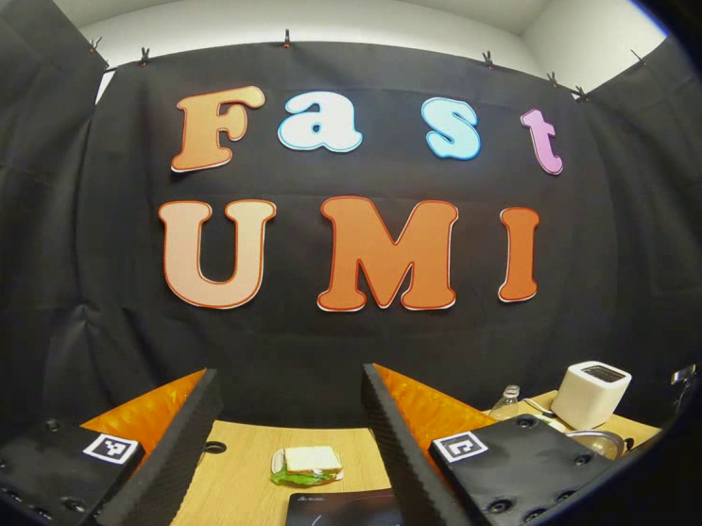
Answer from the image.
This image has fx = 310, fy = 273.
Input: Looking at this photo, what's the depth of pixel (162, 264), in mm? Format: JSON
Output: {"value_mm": 677}
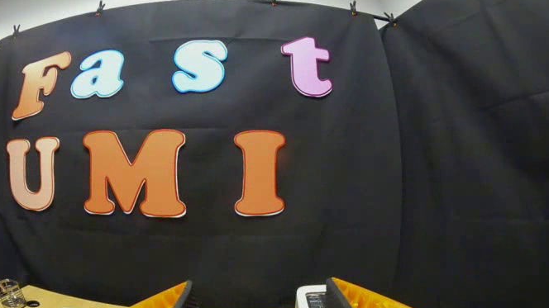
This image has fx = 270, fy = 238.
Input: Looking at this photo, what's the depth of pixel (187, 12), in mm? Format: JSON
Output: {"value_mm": 869}
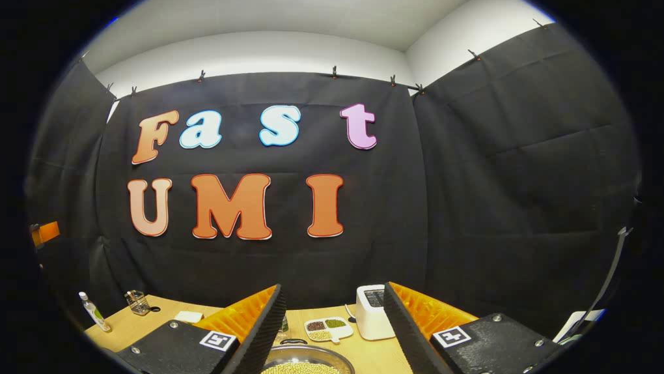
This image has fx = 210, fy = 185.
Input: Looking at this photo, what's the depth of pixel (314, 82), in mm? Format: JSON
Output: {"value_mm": 974}
